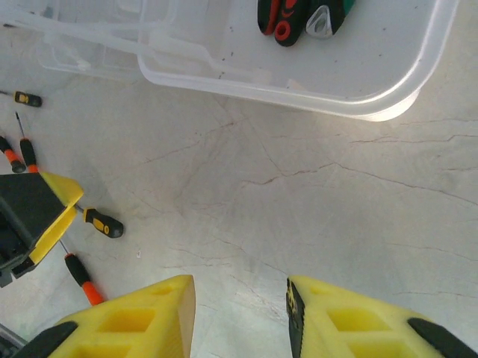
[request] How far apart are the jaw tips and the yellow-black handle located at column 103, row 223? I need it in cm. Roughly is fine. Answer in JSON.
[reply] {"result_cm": 24}
